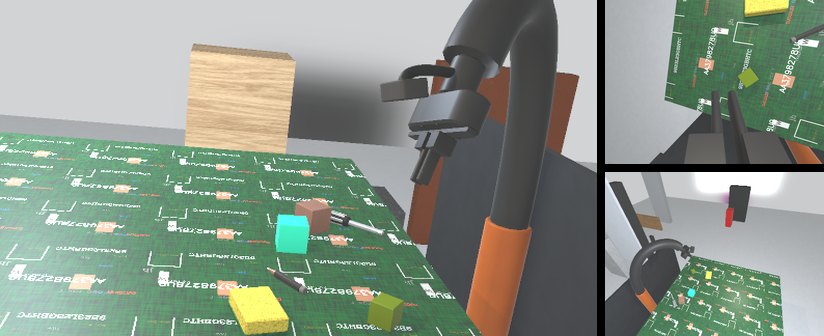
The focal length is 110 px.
camera-to-spot at pixel (x=808, y=35) distance = 24.0 cm
estimated depth of the block @ (x=747, y=77) = 25.8 cm
camera depth of the spot at pixel (x=790, y=133) = 28.1 cm
depth of the spot at pixel (x=811, y=68) = 25.3 cm
viewer distance to the marker @ (x=807, y=33) = 23.7 cm
camera depth of the spot at pixel (x=794, y=80) = 26.5 cm
